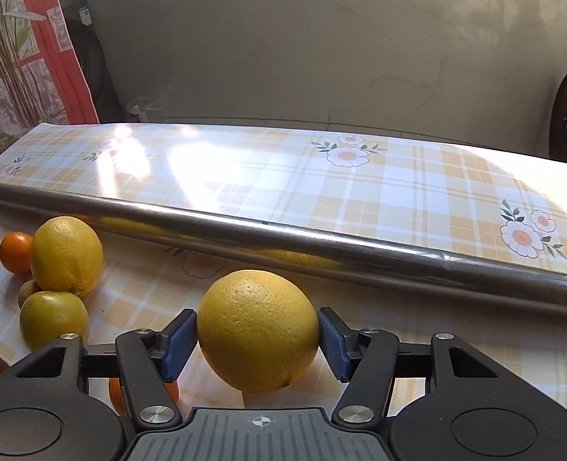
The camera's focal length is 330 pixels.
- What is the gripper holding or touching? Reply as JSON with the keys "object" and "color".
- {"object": "round citrus fruit", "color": "yellow"}
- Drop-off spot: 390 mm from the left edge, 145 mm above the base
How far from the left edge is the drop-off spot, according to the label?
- 390 mm
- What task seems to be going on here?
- Picking up fruit
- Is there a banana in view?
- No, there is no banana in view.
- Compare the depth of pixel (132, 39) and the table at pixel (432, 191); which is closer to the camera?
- the table at pixel (432, 191)
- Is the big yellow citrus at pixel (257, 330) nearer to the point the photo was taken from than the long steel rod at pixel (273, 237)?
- yes
